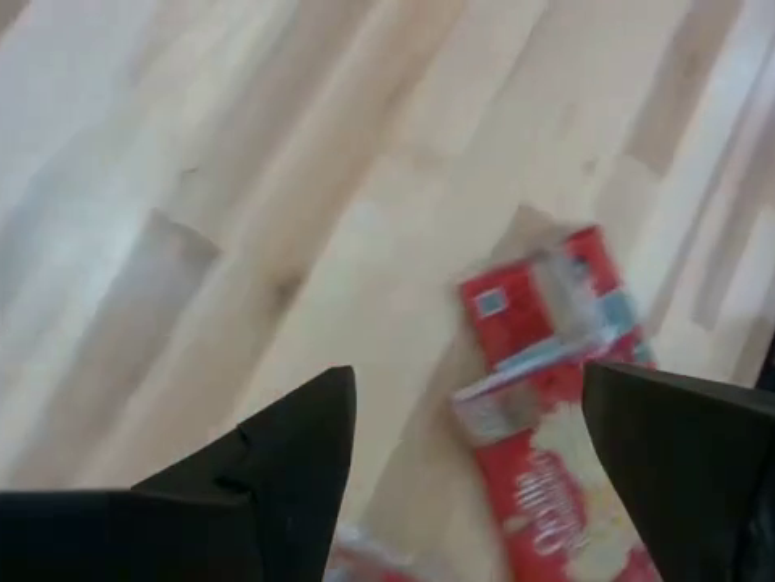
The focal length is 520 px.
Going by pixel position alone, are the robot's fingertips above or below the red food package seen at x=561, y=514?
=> In the picture, the robot's fingertips are above the red food package seen at x=561, y=514.
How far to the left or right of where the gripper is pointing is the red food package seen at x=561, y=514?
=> To be in line with the red food package seen at x=561, y=514, the fingertips should slide 0.082 m right.
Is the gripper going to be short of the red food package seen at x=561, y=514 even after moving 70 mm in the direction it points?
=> yes
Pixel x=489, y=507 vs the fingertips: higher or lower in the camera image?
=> In the camera image, pixel x=489, y=507 appears lower than the fingertips.
